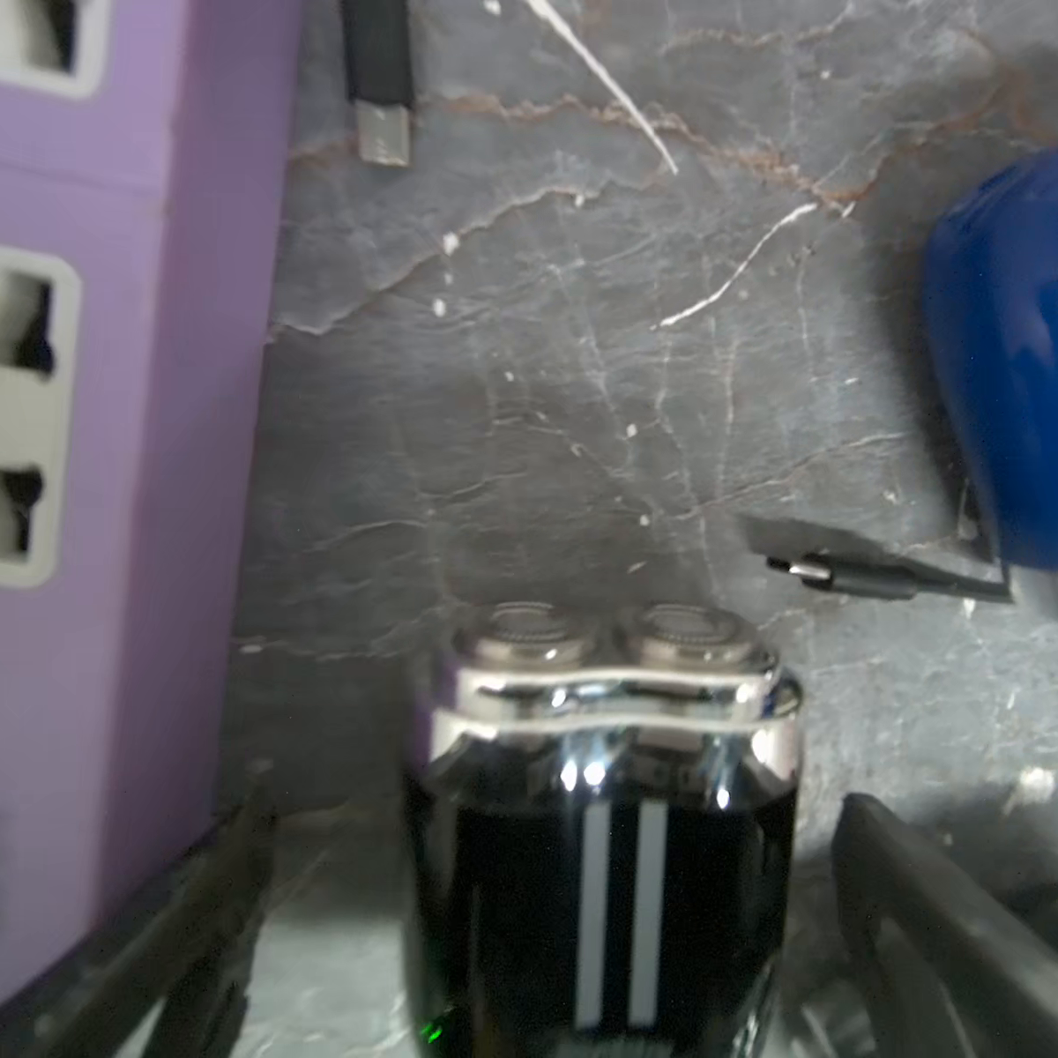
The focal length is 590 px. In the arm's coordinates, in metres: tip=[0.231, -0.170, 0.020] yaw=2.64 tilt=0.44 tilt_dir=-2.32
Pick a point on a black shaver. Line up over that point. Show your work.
Black shaver: pixel (597, 853)
Spot straight below the gripper: (552, 839)
Offset right in the picture ≈ 0.002 m
Offset up in the picture ≈ 0.013 m (measured parallel to the ground, though from here the point appears below the landing spot)
Picture right, in the arm's axes = (cos(yaw), sin(yaw)) = (cos(2.64), sin(2.64)) = (-0.877, 0.481)
Picture up, in the arm's axes = (-sin(yaw), cos(yaw)) = (-0.481, -0.877)
Move = offset right × picture right + offset up × picture up = 0.002 × (-0.877, 0.481) + 0.013 × (-0.481, -0.877) = (-0.008, -0.010) m
Target = tip + move = (0.231, -0.170) + (-0.008, -0.010) = (0.223, -0.180) m
Distance to move = √((-0.008)² + (-0.010)²) = 0.013 m
Lined up to begin with (within 0.02 m)? 0.013 < 0.02, so yes
